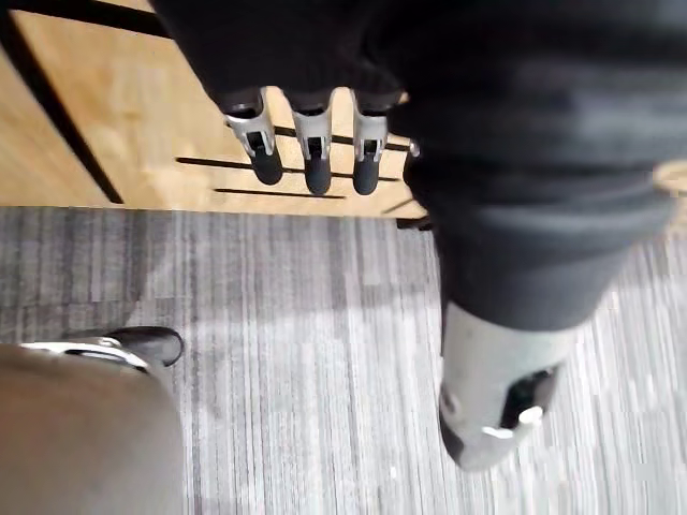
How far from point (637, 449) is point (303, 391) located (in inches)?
42.32

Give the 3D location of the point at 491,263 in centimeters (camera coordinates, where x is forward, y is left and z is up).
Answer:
(6.6, -2.8, 0.1)

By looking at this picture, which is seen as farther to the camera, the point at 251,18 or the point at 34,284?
the point at 34,284

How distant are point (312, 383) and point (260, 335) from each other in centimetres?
14.3

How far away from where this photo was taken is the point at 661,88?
4.6 cm

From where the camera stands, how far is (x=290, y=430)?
0.614m

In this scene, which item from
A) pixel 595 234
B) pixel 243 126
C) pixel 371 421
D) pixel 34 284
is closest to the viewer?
pixel 595 234

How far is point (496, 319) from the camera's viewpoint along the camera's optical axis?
0.232 ft

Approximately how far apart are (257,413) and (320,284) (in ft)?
0.877

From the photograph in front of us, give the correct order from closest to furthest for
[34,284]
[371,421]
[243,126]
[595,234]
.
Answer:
[595,234]
[243,126]
[34,284]
[371,421]

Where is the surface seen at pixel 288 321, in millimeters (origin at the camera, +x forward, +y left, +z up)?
(639, 126, -107)

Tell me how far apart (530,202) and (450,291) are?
2.7cm

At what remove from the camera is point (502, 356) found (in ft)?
0.242

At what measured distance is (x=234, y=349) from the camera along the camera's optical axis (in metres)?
0.593

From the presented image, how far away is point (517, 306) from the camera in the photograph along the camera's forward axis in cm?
6.7

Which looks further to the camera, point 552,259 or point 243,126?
point 243,126

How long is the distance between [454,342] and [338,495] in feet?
2.286

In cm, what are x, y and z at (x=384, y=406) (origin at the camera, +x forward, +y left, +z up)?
(69.4, -7.0, -29.7)

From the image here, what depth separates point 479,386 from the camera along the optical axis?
80 millimetres

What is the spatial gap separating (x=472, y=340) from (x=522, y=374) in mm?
14

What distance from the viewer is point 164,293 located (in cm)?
55.9

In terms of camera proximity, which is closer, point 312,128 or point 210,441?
point 312,128

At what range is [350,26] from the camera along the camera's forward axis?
61 mm
